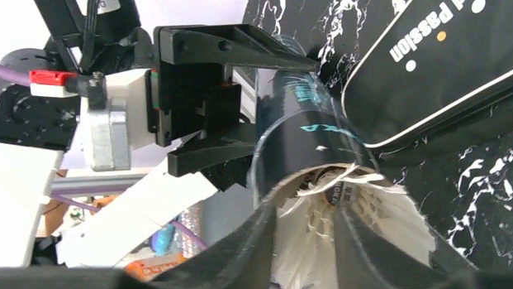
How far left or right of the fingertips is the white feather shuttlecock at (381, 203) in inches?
1.3 inches right

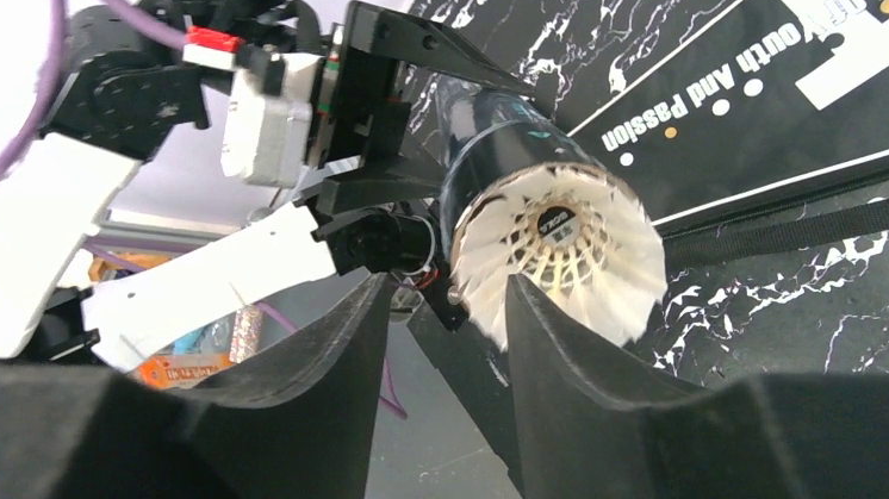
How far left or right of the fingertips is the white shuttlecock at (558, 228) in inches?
1.6 inches right

